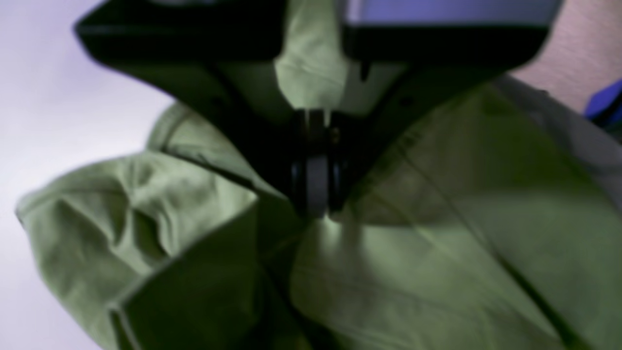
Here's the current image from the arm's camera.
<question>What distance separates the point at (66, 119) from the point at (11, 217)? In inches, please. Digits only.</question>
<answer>2.7</answer>
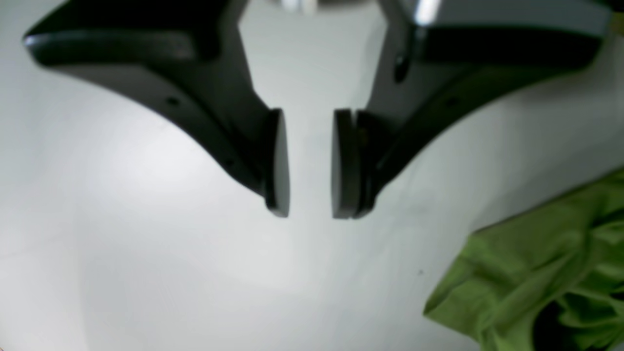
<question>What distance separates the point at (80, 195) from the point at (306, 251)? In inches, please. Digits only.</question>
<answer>10.7</answer>
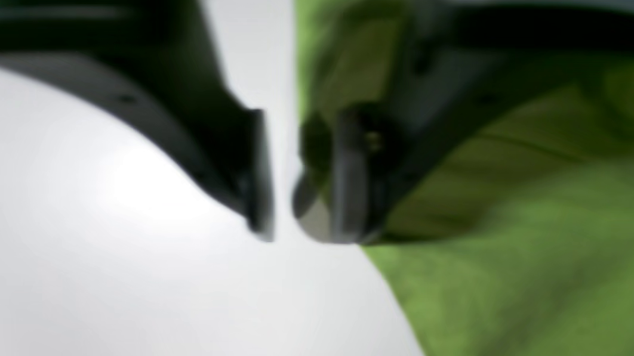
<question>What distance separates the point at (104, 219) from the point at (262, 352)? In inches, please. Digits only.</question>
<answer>3.4</answer>
